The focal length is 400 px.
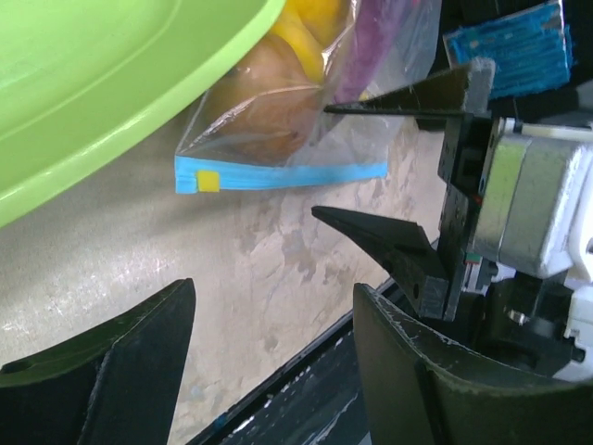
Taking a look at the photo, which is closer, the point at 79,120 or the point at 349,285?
the point at 79,120

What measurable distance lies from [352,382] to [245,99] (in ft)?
0.935

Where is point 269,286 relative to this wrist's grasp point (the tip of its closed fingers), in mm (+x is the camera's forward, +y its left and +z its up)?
(147, 11, -22)

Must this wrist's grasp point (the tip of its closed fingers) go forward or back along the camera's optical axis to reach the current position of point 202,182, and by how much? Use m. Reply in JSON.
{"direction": "forward", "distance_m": 0.029}

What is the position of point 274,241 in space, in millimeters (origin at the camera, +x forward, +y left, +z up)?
(297, 16, -14)

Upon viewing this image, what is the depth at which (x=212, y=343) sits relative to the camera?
0.857 feet

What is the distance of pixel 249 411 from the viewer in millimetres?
286

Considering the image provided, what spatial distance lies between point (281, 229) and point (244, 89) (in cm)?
12.8

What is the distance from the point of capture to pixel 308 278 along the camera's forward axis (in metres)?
0.326

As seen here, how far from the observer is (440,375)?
0.068 metres

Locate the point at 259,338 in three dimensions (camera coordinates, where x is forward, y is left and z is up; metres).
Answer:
(0.292, 0.027, -0.085)

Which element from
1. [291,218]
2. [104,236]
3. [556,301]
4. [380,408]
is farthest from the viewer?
[556,301]

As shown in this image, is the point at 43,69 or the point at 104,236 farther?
the point at 104,236

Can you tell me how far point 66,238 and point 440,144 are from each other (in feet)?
1.411

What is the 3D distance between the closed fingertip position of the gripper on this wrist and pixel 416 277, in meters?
0.088

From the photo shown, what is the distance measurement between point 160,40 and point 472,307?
36.7 cm

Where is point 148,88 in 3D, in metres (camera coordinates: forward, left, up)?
(0.152, 0.057, 0.051)

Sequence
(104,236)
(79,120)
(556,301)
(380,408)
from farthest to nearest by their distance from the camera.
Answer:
(556,301)
(104,236)
(79,120)
(380,408)

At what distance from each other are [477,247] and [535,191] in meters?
0.033

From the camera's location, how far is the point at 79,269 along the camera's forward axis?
0.198 m

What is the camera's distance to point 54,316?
0.627 ft

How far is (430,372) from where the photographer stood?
0.071 metres

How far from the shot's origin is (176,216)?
23.7 cm

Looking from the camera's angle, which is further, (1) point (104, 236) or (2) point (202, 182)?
(1) point (104, 236)

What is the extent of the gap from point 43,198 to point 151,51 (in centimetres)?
10.4

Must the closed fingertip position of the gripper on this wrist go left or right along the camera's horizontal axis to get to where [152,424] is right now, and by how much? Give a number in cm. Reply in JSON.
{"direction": "left", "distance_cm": 2.9}

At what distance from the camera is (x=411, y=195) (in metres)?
0.448
